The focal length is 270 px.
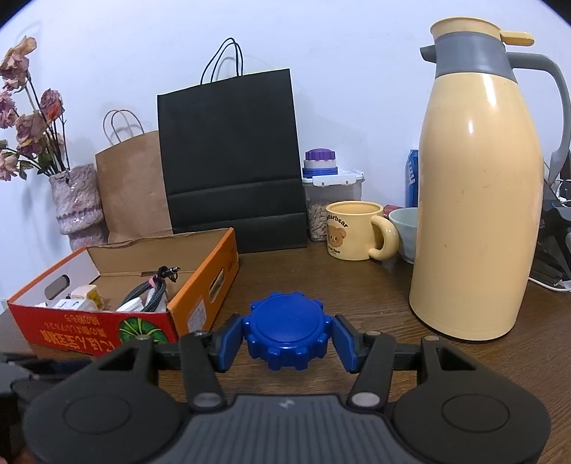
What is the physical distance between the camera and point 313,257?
44.6cm

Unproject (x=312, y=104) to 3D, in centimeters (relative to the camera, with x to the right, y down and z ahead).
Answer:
(5.6, -27.4, 53.2)

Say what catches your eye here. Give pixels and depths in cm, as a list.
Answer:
- black paper bag [233, 158]: 45.6 cm
- cream thermos jug [475, 212]: 18.0 cm
- blue notched disc [287, 323]: 13.4 cm

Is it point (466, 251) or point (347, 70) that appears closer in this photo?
point (466, 251)

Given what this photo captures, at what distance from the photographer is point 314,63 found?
0.501 meters

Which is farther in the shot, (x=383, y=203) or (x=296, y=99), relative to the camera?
(x=383, y=203)

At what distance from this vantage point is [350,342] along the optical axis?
0.335ft

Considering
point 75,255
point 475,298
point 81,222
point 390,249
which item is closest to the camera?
point 475,298

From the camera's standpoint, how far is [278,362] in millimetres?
120

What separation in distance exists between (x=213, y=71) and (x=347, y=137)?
0.324 meters

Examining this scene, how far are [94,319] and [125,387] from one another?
0.703 ft

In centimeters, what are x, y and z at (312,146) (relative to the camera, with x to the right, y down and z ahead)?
(5.8, -18.4, 56.0)

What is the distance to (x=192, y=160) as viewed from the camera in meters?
0.458

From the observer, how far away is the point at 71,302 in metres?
0.270

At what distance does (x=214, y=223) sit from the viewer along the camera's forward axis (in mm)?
487

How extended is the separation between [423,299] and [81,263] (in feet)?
1.851

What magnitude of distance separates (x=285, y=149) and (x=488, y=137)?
1.100ft

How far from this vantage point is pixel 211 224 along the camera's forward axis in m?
0.488
